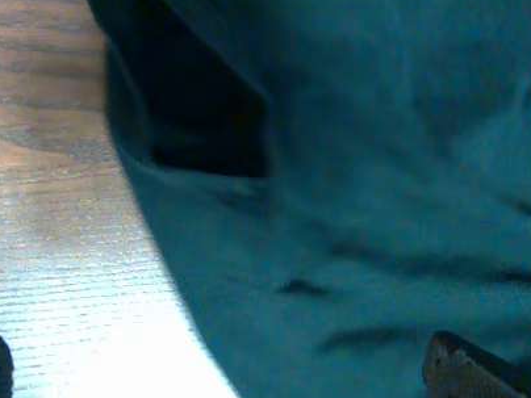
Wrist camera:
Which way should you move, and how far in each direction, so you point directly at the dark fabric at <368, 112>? right by 3.1 inches / up by 0.8 inches
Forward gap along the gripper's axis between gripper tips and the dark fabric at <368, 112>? 5.5 inches
